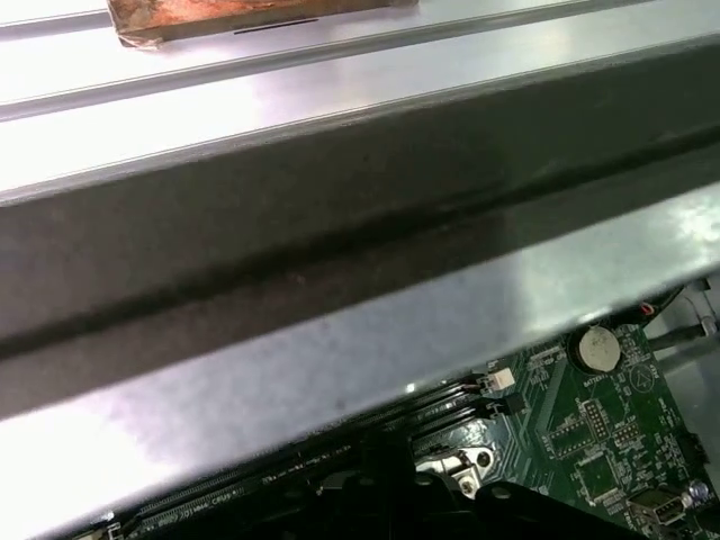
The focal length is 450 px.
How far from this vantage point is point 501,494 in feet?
0.285

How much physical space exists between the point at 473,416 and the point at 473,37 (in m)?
0.193

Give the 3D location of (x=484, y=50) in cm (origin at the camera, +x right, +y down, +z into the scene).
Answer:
(6.7, -12.0, 23.5)

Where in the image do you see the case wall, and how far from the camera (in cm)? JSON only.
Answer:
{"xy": [336, 224], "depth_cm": 2.9}

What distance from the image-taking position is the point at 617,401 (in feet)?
0.640

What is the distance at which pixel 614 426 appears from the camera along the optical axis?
7.56 inches

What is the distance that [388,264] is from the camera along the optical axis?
0.030 meters

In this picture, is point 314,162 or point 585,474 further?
point 585,474

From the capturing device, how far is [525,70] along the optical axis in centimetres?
23.5

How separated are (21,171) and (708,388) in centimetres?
33.2

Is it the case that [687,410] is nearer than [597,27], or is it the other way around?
[687,410]

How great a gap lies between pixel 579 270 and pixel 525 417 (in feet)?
0.567

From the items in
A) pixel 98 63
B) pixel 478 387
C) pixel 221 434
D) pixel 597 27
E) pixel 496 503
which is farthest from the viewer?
pixel 597 27

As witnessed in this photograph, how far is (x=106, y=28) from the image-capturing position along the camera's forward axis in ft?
0.676

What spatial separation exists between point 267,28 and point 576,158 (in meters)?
0.228

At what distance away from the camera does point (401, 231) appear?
3.0cm

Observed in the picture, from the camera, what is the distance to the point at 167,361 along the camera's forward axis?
0.085 ft

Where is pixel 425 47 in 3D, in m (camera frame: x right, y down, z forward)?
(0.035, -0.119, 0.230)
